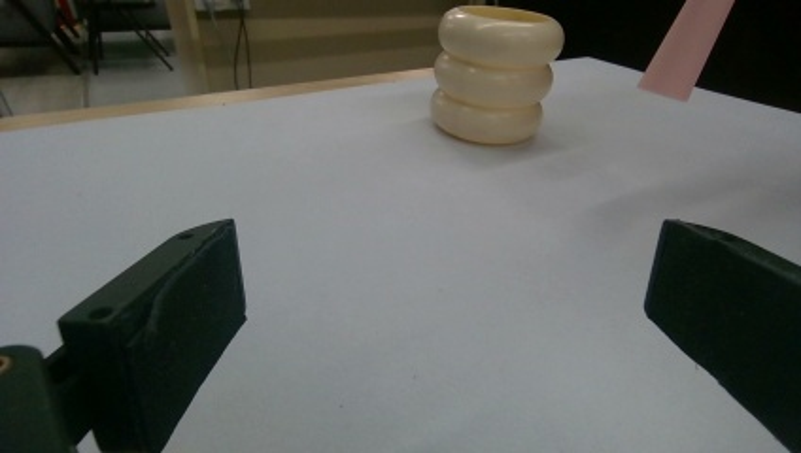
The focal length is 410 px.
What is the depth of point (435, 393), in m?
0.160
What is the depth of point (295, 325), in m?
0.183
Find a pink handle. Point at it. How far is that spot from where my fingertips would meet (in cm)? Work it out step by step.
Where the fingertips would meet: at (437, 233), depth ≈ 11.2 cm
Pink handle: at (671, 74), depth ≈ 24.0 cm
Ahead = object depth − fingertip depth = 24.0 − 11.2 = 12.8 cm
Right of the fingertips ≈ 15.0 cm
Down from the fingertips ≈ -9.2 cm
Total distance = √(ahead² + right² + down²) = √(12.8² + 15.0² + (-9.2)²) = 21.8 cm
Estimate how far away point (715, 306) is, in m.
0.077
